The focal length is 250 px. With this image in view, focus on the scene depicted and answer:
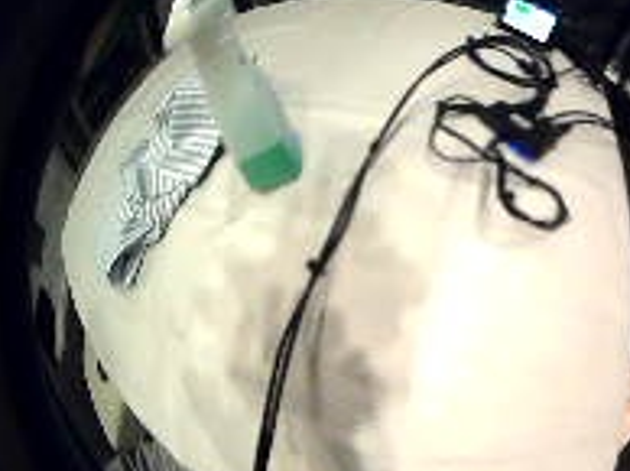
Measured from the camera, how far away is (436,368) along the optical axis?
147mm

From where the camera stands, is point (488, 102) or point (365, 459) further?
point (488, 102)

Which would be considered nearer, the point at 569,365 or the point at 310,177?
the point at 569,365

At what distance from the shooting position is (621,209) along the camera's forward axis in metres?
0.122

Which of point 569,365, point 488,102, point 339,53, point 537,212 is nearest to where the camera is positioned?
point 569,365

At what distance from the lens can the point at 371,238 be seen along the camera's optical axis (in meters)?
0.205

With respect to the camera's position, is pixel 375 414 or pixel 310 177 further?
pixel 310 177

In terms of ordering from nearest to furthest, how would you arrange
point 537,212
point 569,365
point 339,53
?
1. point 569,365
2. point 537,212
3. point 339,53

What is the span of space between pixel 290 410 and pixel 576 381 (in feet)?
0.782

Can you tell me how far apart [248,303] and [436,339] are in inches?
6.32

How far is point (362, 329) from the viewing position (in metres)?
0.178

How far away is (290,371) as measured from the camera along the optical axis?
0.188m

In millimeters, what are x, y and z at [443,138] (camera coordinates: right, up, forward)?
(125, 106, 224)

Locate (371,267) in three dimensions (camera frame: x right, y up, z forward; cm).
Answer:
(4.5, -2.6, 19.5)

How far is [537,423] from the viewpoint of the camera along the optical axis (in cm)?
9.7

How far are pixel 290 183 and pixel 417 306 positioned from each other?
0.168 m

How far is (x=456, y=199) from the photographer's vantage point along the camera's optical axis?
7.59 inches

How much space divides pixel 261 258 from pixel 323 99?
8.22 inches

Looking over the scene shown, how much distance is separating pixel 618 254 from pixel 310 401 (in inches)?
12.75

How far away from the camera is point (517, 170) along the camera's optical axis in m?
0.173

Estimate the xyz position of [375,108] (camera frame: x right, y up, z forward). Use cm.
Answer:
(5.9, 14.9, 26.6)

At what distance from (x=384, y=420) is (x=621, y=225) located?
31.0cm

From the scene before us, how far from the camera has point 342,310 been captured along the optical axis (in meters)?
0.189
